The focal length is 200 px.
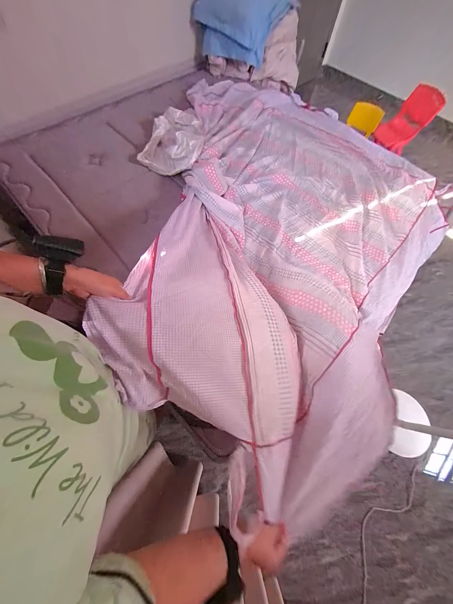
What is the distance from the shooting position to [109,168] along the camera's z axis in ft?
3.46

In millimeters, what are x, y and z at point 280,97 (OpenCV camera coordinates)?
(301, -1139, 1125)

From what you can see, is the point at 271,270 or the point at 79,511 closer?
the point at 79,511

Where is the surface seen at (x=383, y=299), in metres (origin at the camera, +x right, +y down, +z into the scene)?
(0.599, -0.011, 0.774)

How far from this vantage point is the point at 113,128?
113.6 centimetres

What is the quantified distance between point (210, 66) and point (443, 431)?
220.4cm

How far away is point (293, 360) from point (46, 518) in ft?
1.63

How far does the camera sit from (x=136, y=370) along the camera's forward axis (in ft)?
1.35

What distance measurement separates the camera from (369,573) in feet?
2.46

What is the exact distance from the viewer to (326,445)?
0.47 meters

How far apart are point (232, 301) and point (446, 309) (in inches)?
53.18

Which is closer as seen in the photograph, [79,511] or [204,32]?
[79,511]

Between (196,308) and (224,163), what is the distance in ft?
2.88

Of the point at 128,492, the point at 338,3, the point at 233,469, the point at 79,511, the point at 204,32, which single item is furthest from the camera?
the point at 338,3

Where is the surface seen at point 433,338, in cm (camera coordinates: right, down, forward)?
(111.7, 19.6, 109.5)

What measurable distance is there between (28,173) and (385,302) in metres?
1.66

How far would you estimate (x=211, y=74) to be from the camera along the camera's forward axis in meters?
1.27

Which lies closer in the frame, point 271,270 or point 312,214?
point 271,270

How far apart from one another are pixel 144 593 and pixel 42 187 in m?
1.35

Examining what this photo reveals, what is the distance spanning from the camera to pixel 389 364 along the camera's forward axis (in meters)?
1.11

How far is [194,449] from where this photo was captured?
95.8 cm

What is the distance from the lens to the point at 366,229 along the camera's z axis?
860 millimetres

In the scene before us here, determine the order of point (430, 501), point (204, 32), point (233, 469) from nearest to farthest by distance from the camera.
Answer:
point (233, 469) → point (430, 501) → point (204, 32)
